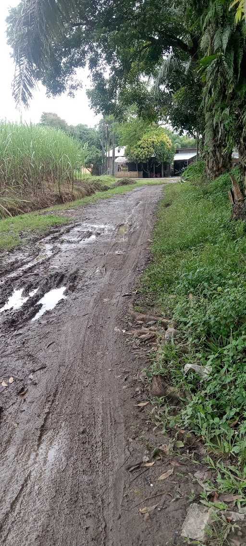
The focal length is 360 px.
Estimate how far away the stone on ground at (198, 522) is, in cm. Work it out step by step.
Edges: (202, 505), (192, 540)
Physical size ≈ 17.7 cm
Apparent size = √((202 - 192)² + (540 - 505)²) = 36 px
Depth = focal length · physical size / apparent size = 360 · 17.7 / 36 = 177.0 cm
